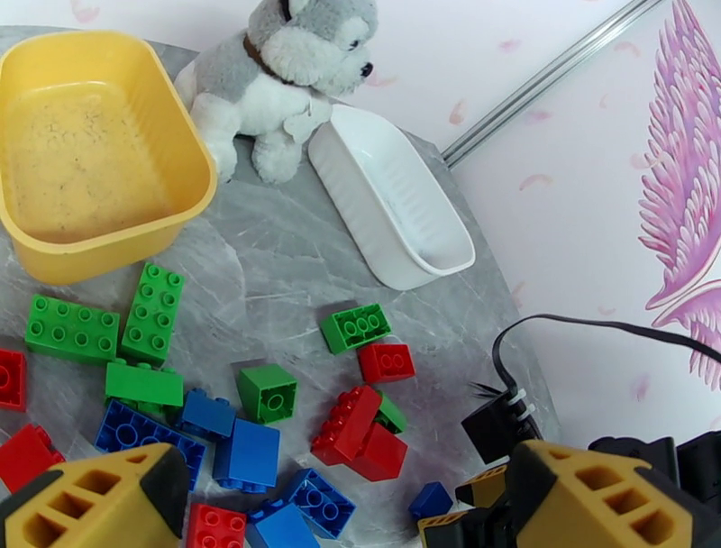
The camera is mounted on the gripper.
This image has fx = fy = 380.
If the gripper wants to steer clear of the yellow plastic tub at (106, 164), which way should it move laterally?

Right

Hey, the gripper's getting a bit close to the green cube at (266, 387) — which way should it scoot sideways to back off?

Right

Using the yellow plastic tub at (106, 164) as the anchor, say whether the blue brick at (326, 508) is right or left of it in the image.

Right

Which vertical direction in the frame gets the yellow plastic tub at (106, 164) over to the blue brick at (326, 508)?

Down

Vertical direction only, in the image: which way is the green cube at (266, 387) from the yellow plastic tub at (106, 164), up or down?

Down

